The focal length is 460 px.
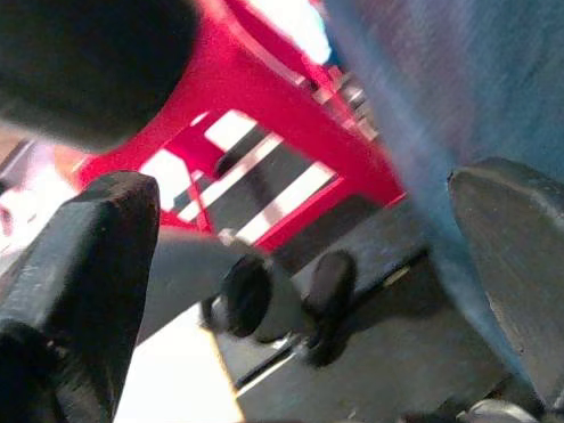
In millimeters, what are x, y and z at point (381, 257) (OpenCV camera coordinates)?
(154, 71, 722)

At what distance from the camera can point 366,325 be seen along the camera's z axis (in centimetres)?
71.9

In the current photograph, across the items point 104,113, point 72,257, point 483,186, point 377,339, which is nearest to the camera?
point 72,257

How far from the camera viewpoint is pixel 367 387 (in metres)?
0.695

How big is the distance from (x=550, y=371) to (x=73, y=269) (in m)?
0.075

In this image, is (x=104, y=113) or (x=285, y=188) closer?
(x=104, y=113)

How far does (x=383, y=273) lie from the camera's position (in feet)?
2.356

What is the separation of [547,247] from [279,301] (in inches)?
19.65

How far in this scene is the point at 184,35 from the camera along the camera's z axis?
1.386 feet

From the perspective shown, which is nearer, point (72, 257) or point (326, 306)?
point (72, 257)

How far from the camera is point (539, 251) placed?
0.241 ft

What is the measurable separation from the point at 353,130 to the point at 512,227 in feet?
1.899

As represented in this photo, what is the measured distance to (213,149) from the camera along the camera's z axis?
976 millimetres

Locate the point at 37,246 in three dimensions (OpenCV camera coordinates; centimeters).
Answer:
(-3.5, 0.5, 6.5)

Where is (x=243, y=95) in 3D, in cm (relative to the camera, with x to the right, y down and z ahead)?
(-4.0, -11.9, 46.7)

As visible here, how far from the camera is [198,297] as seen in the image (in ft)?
1.306

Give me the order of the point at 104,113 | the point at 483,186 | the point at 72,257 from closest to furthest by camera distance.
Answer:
the point at 72,257 < the point at 483,186 < the point at 104,113

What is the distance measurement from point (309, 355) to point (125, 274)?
2.315 feet

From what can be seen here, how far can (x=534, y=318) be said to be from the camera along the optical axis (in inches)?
3.06

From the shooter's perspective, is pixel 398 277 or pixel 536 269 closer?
pixel 536 269

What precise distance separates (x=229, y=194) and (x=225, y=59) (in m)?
0.502

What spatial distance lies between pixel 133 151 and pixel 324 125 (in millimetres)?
240

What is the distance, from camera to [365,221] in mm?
736
